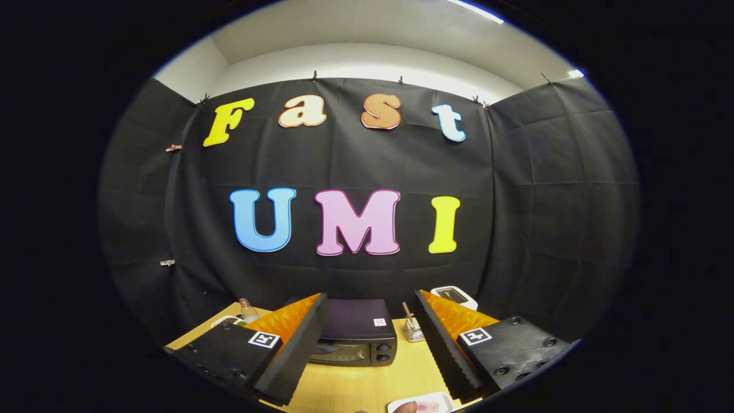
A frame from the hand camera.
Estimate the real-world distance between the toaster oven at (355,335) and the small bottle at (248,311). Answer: 35.7 cm
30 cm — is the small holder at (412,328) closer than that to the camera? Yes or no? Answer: no
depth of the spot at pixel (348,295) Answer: 73.2 cm
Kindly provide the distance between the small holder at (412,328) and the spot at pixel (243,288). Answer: 75.2 cm
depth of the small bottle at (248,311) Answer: 41.2 cm
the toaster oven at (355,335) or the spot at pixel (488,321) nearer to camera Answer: the spot at pixel (488,321)
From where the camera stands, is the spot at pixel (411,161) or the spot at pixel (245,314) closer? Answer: the spot at pixel (245,314)
